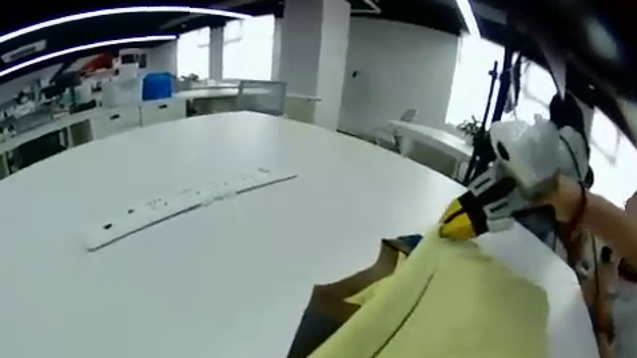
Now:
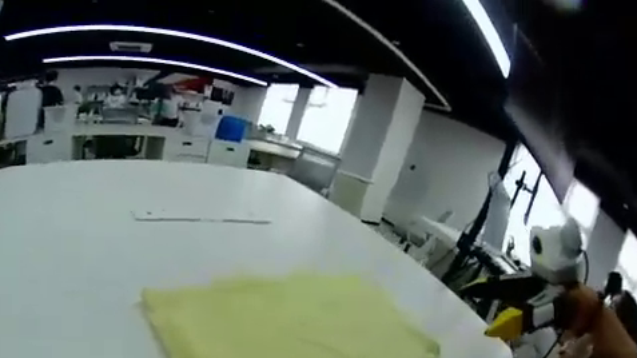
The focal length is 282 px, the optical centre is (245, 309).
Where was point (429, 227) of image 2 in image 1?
[399, 130]
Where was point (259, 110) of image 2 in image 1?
[175, 63]
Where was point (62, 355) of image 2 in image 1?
out of view
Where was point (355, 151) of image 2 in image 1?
[292, 73]
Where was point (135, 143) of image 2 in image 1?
[59, 139]
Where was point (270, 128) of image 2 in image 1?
[193, 77]
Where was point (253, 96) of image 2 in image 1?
[165, 53]
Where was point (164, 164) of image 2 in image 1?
[98, 145]
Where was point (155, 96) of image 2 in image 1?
[65, 88]
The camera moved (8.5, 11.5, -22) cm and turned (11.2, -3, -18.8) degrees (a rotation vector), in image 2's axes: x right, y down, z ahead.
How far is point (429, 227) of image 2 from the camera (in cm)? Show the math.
Match in image 1: (399, 130)
Lens distortion: too large to triangulate
Depth ≈ 187.9 cm
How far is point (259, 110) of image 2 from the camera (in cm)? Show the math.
Match in image 1: (175, 63)
Lens distortion: too large to triangulate
Depth ≈ 628.2 cm
